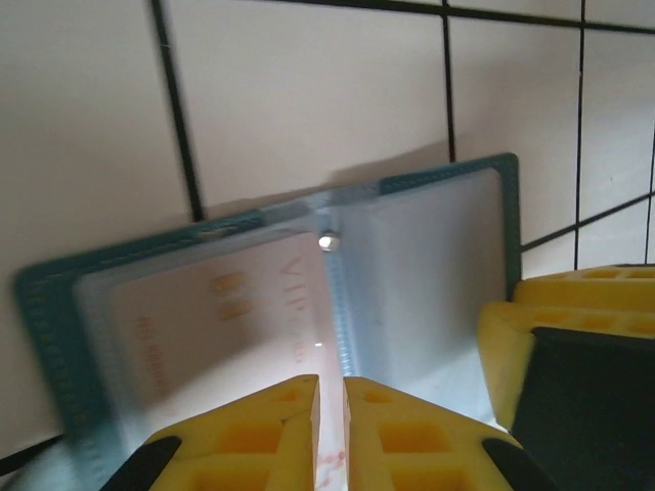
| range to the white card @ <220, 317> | 103 mm |
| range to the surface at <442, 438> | 66 mm |
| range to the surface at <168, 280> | 97 mm |
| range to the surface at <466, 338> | 145 mm |
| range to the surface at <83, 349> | 90 mm |
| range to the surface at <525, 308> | 129 mm |
